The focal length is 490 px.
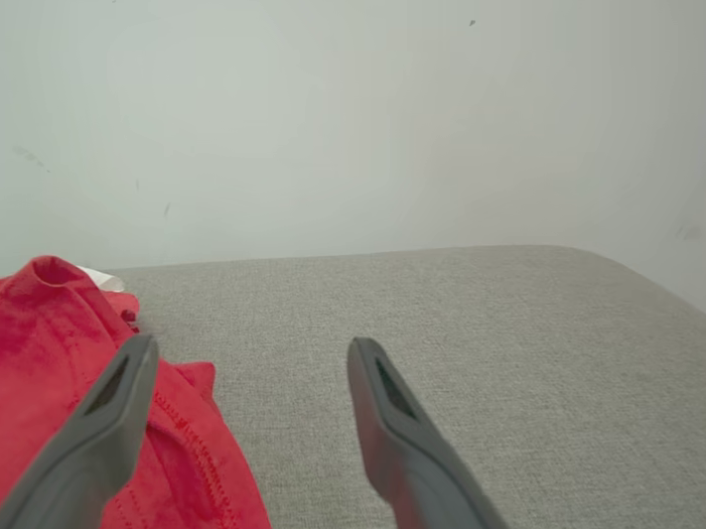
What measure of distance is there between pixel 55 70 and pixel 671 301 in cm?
62.1

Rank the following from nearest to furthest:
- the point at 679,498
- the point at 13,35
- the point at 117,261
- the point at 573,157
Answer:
the point at 679,498, the point at 13,35, the point at 117,261, the point at 573,157

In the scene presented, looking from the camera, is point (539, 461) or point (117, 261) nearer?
point (539, 461)

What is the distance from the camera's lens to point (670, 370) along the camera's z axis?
317 millimetres

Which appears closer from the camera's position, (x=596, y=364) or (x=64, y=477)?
(x=64, y=477)

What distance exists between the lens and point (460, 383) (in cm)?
28.0

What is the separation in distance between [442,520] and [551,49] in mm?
642

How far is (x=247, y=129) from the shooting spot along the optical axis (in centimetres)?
57.2

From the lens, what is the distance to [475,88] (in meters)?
0.611

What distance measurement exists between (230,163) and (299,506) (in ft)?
1.522

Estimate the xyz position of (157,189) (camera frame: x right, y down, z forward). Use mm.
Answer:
(-242, -95, 578)

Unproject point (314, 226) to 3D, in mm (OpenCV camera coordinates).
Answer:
(-53, -49, 641)

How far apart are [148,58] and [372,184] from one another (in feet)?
0.995

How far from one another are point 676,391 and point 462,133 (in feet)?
1.331

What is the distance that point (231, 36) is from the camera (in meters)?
0.528

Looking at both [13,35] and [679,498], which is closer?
[679,498]

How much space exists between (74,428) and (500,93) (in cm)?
63.0

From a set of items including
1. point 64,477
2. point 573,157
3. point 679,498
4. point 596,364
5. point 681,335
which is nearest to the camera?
point 64,477

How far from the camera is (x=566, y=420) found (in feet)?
0.867

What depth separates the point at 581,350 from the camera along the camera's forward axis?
32.5 centimetres

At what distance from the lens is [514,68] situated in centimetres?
61.1

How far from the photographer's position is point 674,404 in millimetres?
287

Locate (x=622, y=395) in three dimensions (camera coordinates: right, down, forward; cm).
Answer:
(14.0, 7.0, 28.8)
